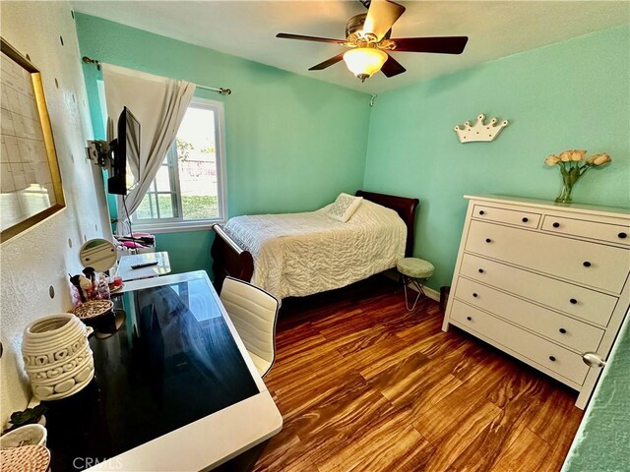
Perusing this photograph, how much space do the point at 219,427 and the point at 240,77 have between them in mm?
3024

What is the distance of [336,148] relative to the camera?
344 cm

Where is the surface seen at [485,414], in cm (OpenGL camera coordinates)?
(108, -113, -154)

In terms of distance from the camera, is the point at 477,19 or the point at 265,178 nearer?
the point at 477,19

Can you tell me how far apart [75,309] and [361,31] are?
2053mm

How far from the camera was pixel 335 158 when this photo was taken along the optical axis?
347 cm

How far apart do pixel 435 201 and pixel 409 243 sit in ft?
1.93

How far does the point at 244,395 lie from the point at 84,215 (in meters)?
1.44

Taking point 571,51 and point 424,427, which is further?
point 571,51

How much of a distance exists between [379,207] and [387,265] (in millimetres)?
704

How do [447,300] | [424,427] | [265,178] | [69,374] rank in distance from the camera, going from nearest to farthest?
[69,374] → [424,427] → [447,300] → [265,178]

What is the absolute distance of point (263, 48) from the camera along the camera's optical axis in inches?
91.8

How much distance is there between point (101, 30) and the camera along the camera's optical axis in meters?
2.04

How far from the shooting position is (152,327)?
3.41 feet

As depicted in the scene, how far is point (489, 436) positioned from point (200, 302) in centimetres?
180

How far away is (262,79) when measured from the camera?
108 inches

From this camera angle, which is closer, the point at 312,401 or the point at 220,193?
the point at 312,401

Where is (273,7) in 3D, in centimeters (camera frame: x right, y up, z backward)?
(-29, 159, -170)

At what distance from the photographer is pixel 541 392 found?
5.65 feet

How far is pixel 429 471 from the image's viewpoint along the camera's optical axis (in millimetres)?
1245

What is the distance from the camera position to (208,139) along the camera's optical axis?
269 cm

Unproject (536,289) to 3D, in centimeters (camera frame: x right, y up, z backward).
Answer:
(159, -38, -176)

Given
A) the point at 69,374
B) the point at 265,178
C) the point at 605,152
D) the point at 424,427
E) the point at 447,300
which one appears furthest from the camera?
the point at 265,178
